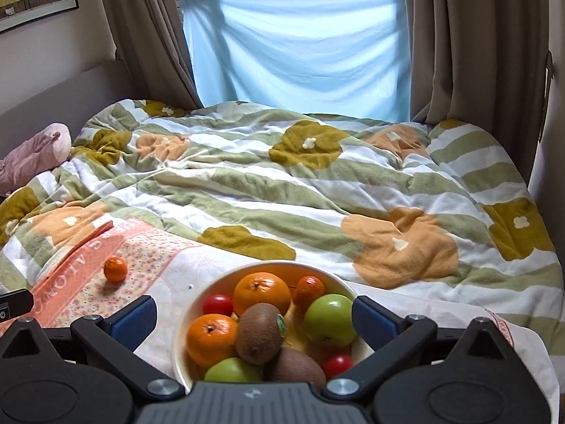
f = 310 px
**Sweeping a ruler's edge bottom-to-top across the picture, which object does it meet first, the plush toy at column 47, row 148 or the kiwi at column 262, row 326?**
the kiwi

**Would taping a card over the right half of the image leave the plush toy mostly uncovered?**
yes

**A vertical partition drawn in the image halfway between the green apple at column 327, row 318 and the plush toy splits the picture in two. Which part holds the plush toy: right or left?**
left

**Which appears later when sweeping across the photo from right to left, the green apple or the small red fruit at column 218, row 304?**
the small red fruit

